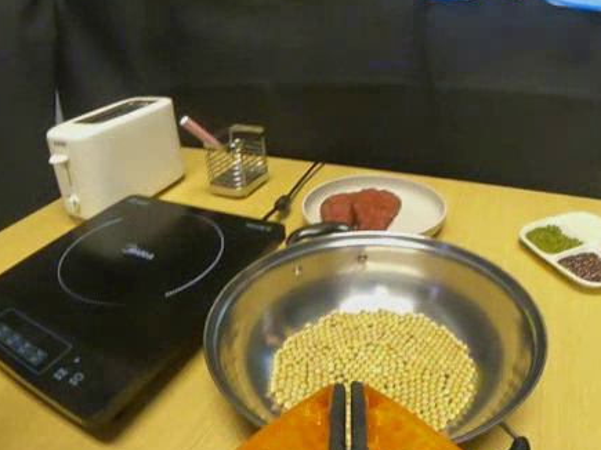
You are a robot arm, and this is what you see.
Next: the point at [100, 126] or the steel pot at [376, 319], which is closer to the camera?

Comparing the point at [100, 126] with the steel pot at [376, 319], the nearer to the camera is the steel pot at [376, 319].

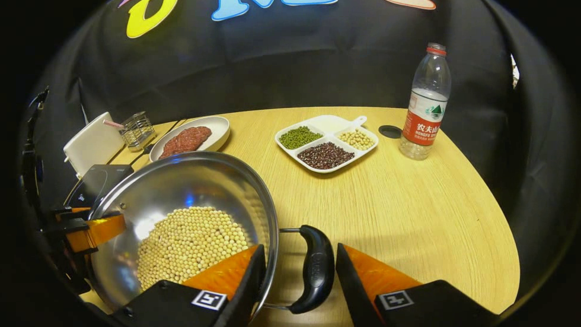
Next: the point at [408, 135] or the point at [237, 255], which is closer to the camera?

Comparing the point at [408, 135] with the point at [237, 255], the nearer to the camera is the point at [237, 255].

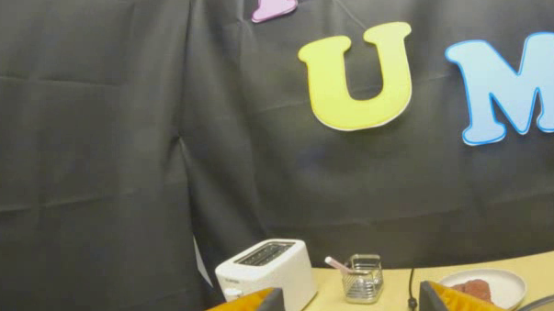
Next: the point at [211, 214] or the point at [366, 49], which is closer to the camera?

Comparing the point at [211, 214] with the point at [366, 49], the nearer to the camera is the point at [366, 49].

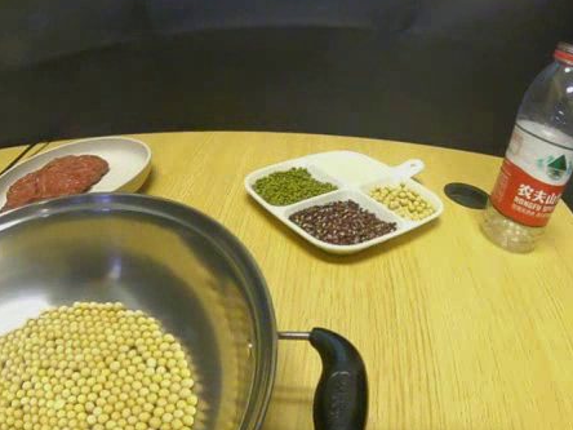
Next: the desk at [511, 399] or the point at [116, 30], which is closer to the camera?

Comparing the desk at [511, 399] with the point at [116, 30], the nearer to the camera is the desk at [511, 399].

